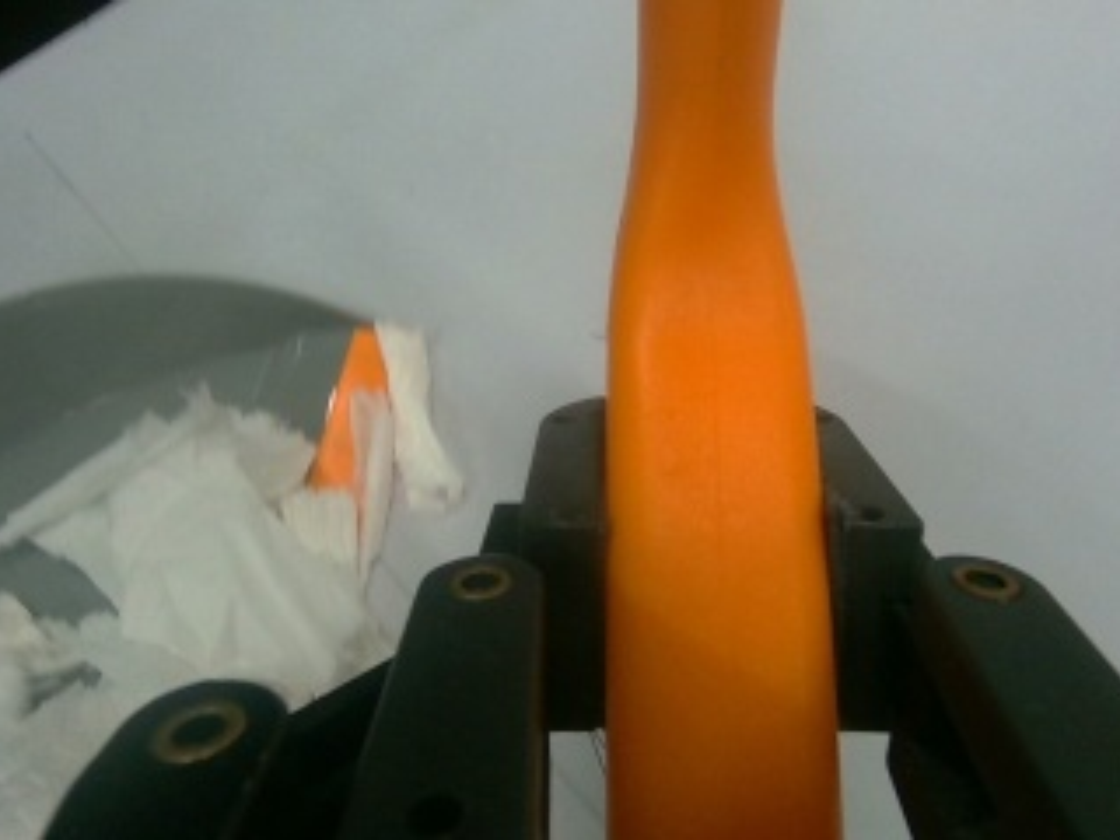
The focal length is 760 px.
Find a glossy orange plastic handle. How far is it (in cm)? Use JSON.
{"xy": [719, 705], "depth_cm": 7.3}
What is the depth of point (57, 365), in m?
0.24
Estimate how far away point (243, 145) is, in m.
0.27
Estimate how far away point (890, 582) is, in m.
0.08
